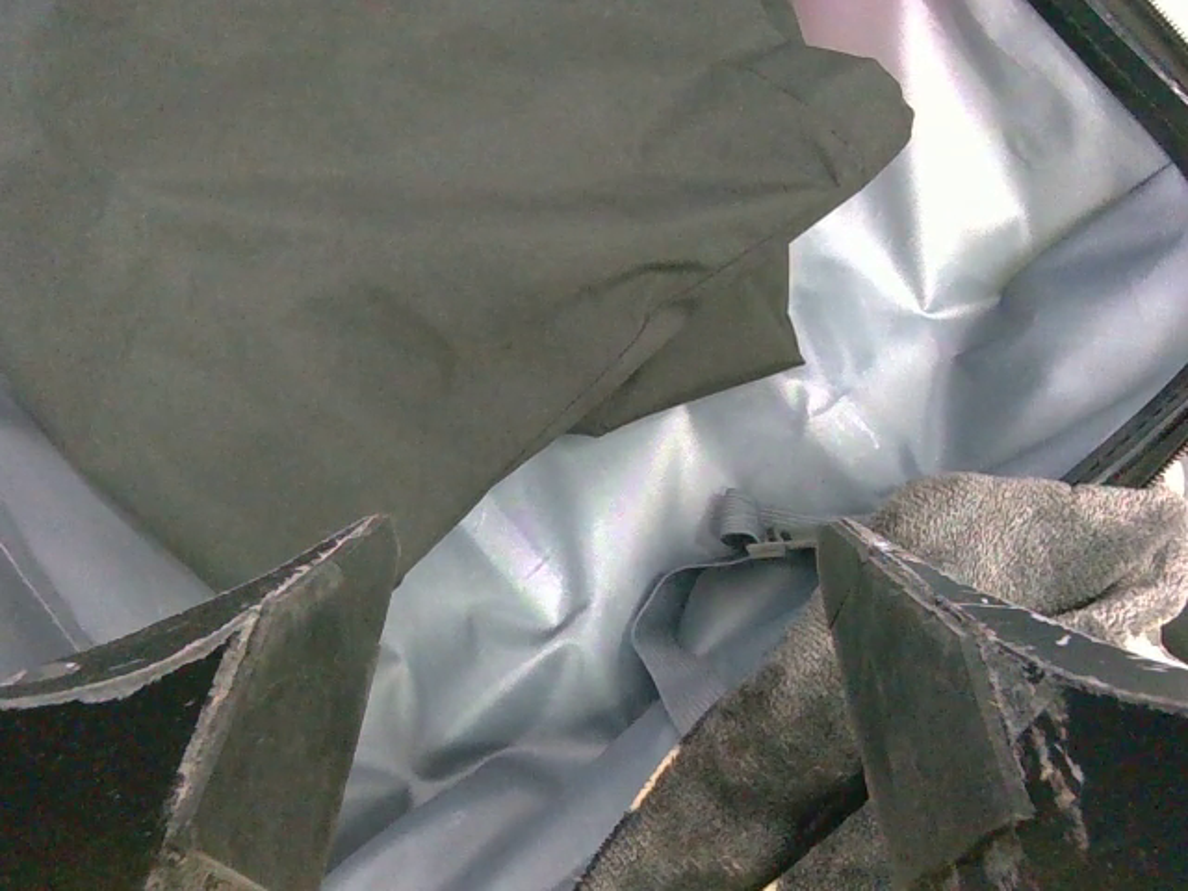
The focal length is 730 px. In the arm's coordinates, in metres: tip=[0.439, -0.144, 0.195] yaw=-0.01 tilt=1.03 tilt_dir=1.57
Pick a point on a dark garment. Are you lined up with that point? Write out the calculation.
Dark garment: at (336, 255)
Going straight down, the gripper lands at: (617, 550)
Offset right in the image ≈ -0.093 m
Offset up in the image ≈ 0.097 m
Image right, in the arm's axes = (cos(yaw), sin(yaw)) = (cos(-0.01), sin(-0.01)) = (1.000, -0.010)
Image up, in the arm's axes = (-sin(yaw), cos(yaw)) = (0.010, 1.000)
Move = offset right · image right + offset up · image up = -0.093 · (1.000, -0.010) + 0.097 · (0.010, 1.000) = (-0.092, 0.098) m
New position = tip + move = (0.439, -0.144) + (-0.092, 0.098) = (0.347, -0.046) m
Length of the move = √((-0.092)² + 0.098²) = 0.134 m
Lined up (within 0.02 m)? 0.134 ≥ 0.02, so no
